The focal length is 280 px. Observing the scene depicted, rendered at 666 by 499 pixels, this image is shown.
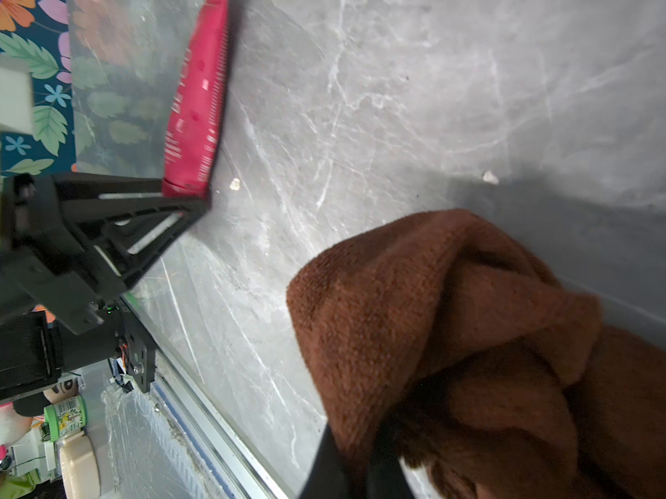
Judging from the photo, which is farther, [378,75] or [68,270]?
[68,270]

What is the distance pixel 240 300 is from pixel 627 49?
9.46 inches

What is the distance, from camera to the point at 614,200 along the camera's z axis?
0.085m

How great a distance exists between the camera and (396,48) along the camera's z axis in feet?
0.408

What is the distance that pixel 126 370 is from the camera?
405 millimetres

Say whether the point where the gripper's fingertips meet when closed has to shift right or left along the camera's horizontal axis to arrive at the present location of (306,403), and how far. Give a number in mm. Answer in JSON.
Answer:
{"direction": "left", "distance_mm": 22}

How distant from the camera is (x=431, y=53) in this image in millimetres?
115

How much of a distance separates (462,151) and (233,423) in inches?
10.70

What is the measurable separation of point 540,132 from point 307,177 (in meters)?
0.114

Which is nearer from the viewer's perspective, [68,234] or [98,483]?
[68,234]

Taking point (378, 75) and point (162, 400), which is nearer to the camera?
point (378, 75)

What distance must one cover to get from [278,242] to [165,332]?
234 millimetres

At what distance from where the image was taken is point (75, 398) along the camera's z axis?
2.181 ft

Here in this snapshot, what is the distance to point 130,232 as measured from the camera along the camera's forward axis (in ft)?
0.684

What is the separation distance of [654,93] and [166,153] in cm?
26.6

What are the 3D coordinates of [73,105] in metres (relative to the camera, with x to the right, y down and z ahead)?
(-0.443, -0.231, 0.499)

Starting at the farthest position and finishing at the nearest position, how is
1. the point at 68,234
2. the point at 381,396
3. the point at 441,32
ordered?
1. the point at 68,234
2. the point at 441,32
3. the point at 381,396

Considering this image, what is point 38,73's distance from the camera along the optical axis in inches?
20.09

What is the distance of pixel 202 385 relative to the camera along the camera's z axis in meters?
0.289

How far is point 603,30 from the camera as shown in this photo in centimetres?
8.2

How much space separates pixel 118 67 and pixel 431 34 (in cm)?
39.8

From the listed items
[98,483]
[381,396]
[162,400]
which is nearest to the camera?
[381,396]

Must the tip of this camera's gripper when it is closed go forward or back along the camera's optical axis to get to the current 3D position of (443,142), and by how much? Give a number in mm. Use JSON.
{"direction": "forward", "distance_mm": 20}

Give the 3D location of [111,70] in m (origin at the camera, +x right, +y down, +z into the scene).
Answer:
(-0.278, -0.211, 0.364)

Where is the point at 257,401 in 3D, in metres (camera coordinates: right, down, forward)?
(-0.059, 0.113, 0.229)

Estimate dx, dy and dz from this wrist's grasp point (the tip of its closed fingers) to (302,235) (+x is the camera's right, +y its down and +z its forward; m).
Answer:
(-0.024, -0.057, 0.080)

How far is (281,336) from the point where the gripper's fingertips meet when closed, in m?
0.113
